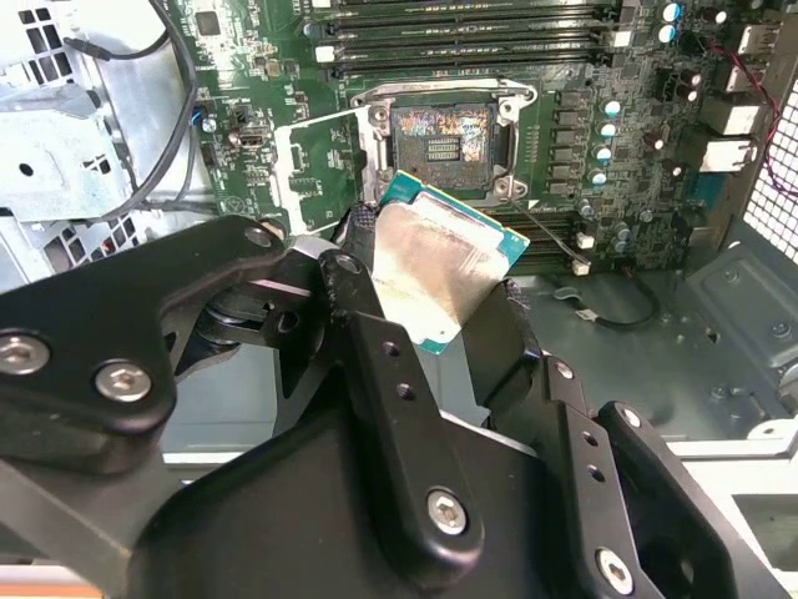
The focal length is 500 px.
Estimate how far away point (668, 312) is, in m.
0.295
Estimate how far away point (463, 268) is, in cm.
13.9
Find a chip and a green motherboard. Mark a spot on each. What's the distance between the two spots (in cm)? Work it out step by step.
Chip: pixel (208, 25), depth ≈ 25.4 cm
Green motherboard: pixel (555, 109), depth ≈ 27.4 cm
Difference in the image plane ≈ 18.9 cm
Depth difference = 27.4 - 25.4 = 2.0 cm
Straight-line distance = √(difference in the image plane² + depth difference²) = √(18.9² + 2.0²) = 19.0 cm
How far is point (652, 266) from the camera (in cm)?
33.3
